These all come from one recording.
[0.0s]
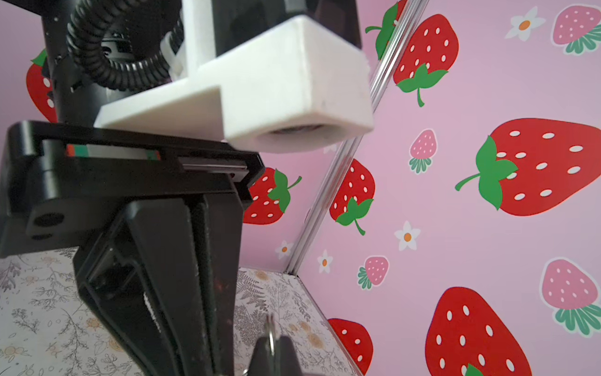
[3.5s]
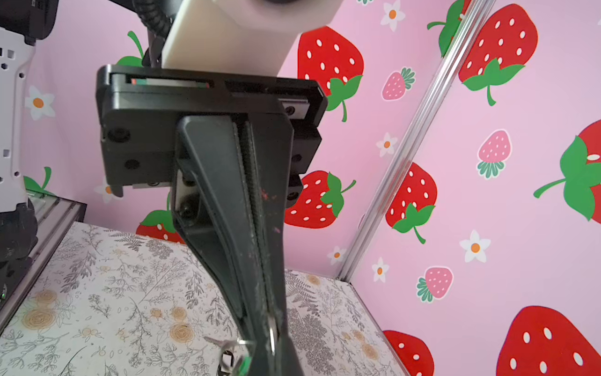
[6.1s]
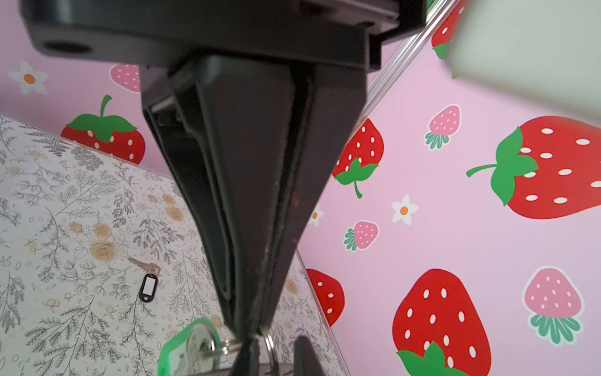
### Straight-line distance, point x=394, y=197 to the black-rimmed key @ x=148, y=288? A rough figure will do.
54 cm

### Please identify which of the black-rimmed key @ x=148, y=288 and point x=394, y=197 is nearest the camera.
the black-rimmed key @ x=148, y=288

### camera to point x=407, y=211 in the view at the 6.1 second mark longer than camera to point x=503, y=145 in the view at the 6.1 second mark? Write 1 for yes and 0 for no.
1

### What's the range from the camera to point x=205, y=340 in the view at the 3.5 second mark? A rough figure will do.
53 cm

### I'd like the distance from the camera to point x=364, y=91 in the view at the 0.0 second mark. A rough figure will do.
8 cm

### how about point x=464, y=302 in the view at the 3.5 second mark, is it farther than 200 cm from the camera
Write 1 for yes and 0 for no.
0

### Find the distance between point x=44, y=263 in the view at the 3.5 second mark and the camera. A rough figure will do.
51 cm

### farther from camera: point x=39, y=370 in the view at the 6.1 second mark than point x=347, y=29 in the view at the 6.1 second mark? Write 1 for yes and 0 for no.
1

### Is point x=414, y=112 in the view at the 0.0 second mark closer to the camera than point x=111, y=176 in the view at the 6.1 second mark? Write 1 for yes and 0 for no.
0

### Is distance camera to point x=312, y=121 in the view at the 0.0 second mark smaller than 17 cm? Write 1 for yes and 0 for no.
1

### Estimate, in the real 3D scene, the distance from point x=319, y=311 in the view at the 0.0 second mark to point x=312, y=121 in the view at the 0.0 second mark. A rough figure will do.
84 cm

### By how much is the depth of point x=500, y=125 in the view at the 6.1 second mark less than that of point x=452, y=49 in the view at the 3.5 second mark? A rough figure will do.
19 cm

